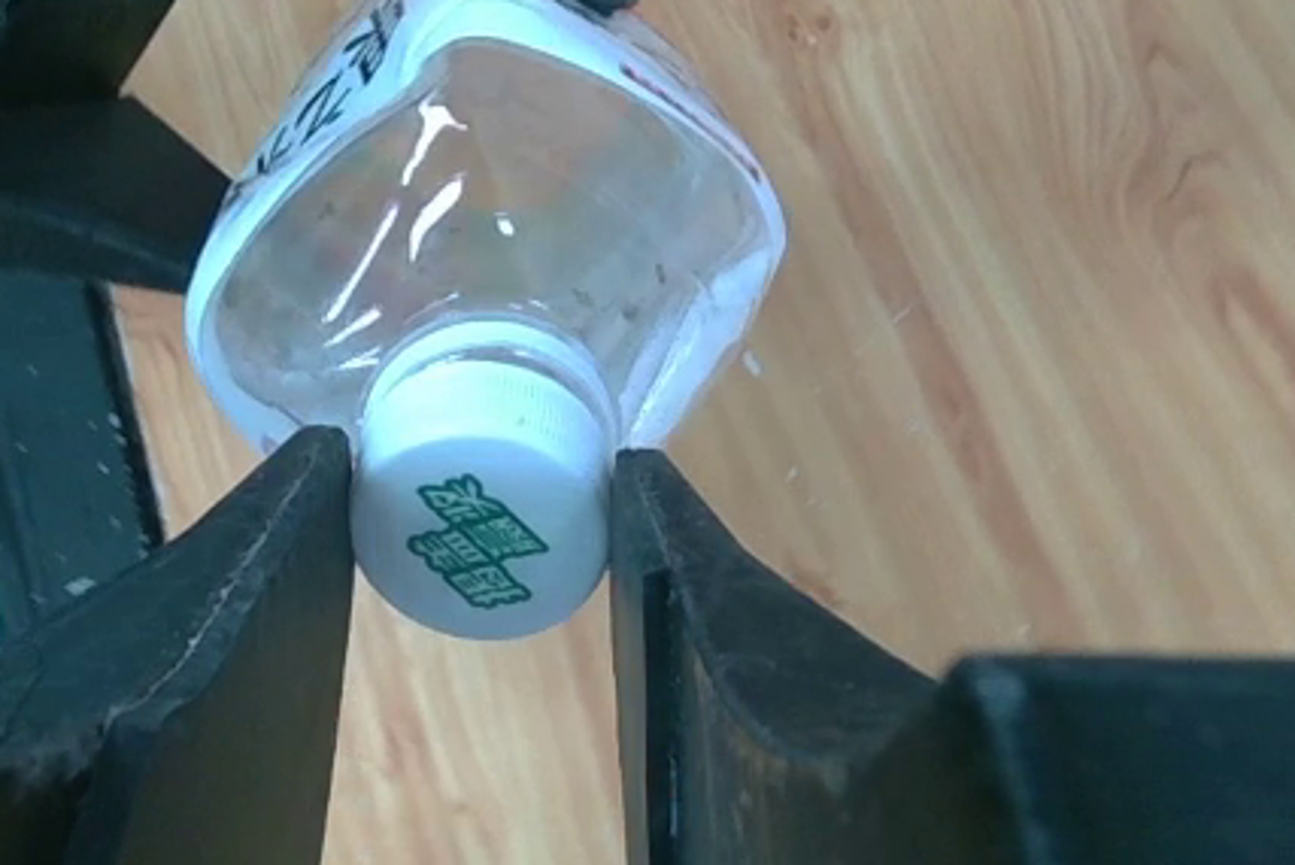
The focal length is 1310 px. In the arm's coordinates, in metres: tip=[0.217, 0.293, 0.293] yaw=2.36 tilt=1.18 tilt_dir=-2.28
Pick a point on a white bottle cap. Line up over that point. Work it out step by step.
White bottle cap: at (474, 532)
Where the gripper would land: (480, 462)
Gap right in the picture ≈ 0.001 m
Gap up in the picture ≈ -0.009 m
Picture right, in the arm's axes = (cos(yaw), sin(yaw)) = (cos(2.36), sin(2.36)) = (-0.710, 0.704)
Picture up, in the arm's axes = (-sin(yaw), cos(yaw)) = (-0.704, -0.710)
Move = gap right × picture right + gap up × picture up = 0.001 × (-0.710, 0.704) + (-0.009) × (-0.704, -0.710) = (0.006, 0.007) m
New position = tip + move = (0.217, 0.293) + (0.006, 0.007) = (0.223, 0.300) m
Distance to move = √(0.006² + 0.007²) = 0.009 m
Lined up before the move (within 0.02 m)? 0.009 < 0.02, so yes
